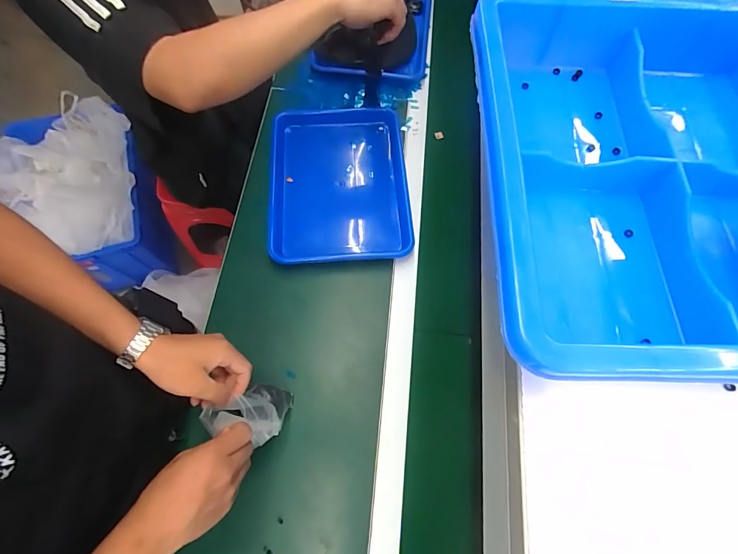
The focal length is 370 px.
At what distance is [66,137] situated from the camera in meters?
1.194

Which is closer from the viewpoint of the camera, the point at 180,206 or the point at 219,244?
the point at 180,206

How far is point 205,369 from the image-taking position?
0.408 meters

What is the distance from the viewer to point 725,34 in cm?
22.6

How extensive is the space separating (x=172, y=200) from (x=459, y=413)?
905mm

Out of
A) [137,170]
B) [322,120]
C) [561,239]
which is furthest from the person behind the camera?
[137,170]

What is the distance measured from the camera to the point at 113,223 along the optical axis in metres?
1.087

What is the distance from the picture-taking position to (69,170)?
1.155 m

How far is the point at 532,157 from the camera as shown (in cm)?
19.0

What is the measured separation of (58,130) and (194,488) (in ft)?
4.558

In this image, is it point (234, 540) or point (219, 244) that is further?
point (219, 244)

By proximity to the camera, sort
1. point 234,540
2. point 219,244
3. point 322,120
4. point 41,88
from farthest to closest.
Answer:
point 41,88 > point 219,244 > point 322,120 > point 234,540

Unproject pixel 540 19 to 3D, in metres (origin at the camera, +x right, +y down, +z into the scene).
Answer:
(0.103, -0.155, 0.223)

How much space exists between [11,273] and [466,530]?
0.612m

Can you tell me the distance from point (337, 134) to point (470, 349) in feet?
1.585

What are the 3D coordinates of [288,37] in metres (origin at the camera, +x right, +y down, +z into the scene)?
(-0.098, -0.292, 0.452)

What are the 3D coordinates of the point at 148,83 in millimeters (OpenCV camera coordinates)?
(-273, -239, 459)

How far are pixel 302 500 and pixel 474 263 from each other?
1.469 feet

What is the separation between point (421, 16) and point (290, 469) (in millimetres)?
970

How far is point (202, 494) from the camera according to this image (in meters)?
0.348

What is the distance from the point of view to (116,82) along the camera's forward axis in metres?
0.527

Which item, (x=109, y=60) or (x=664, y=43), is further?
(x=109, y=60)

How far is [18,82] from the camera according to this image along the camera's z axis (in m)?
1.725
